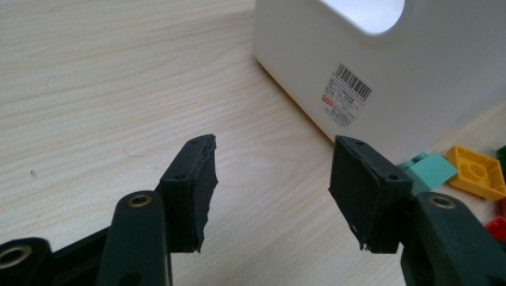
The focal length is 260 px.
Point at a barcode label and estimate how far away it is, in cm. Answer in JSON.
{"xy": [345, 74], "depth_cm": 14.7}
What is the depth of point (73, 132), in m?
0.173
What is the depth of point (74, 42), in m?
0.228
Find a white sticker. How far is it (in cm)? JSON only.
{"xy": [346, 93], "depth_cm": 15.3}
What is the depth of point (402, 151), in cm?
15.9
